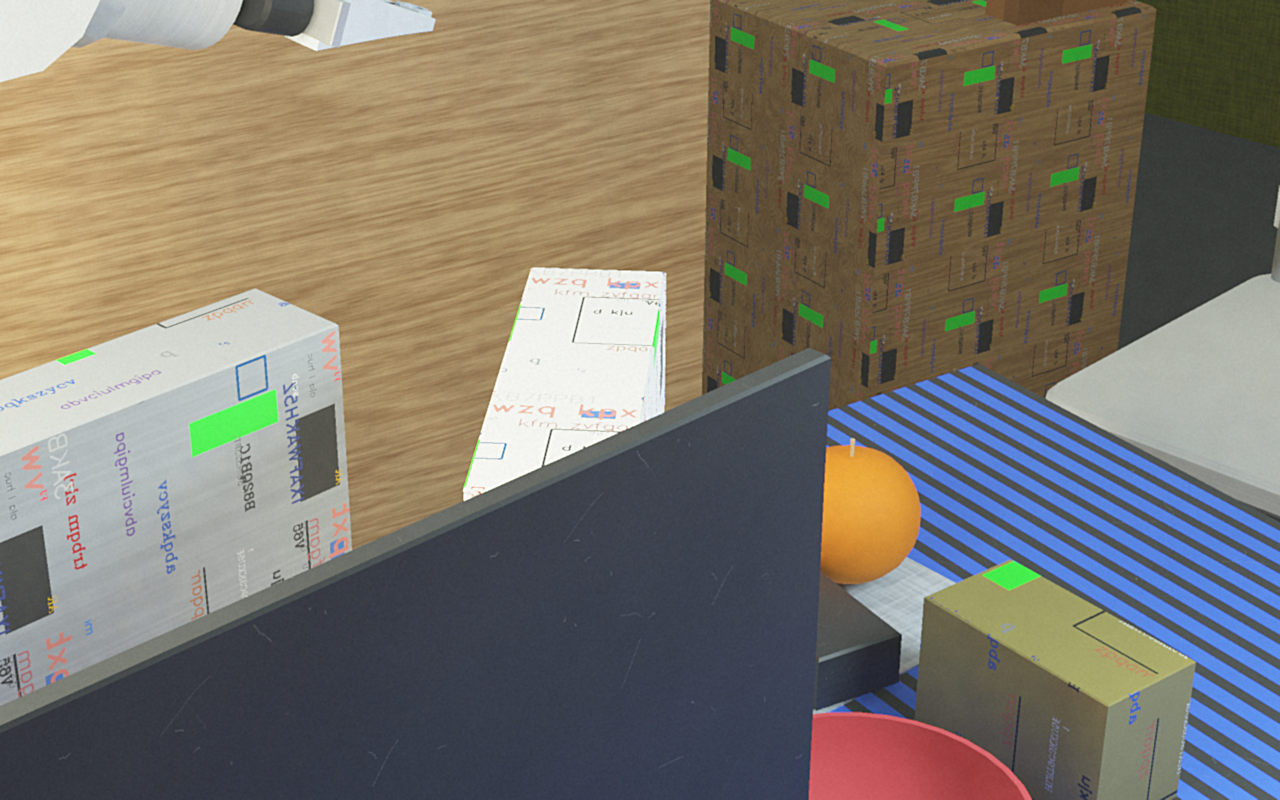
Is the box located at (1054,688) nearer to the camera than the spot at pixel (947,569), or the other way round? box located at (1054,688)
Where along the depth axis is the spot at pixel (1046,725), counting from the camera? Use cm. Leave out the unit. 103.5
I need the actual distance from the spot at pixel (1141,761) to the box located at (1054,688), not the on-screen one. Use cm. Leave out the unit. 5.7
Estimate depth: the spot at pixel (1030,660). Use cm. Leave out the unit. 103.2
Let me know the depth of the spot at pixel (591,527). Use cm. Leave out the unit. 53.3
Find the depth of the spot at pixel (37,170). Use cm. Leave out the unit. 143.5
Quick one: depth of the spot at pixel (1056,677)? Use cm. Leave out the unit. 102.0
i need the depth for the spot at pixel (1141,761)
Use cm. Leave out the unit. 103.3
